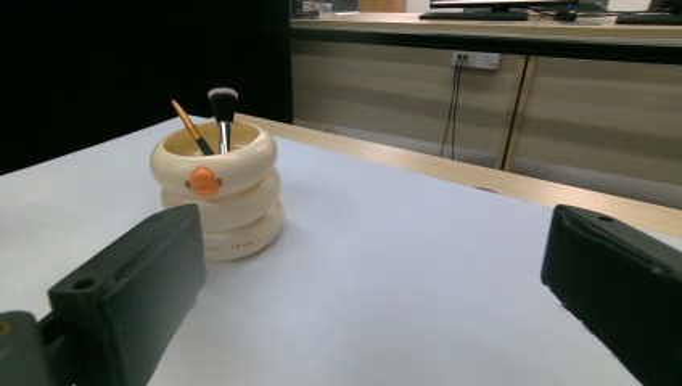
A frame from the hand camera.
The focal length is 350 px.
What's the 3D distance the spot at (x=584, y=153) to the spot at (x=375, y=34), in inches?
Around 36.2 in, point to point.

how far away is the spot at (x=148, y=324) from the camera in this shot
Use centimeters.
6.5 cm from the camera.

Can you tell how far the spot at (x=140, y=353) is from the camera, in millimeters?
Roughly 63 mm.

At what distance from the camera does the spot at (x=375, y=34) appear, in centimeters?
113.1 cm, roughly.

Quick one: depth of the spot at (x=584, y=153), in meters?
1.328 m.

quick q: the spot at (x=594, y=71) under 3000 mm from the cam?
yep

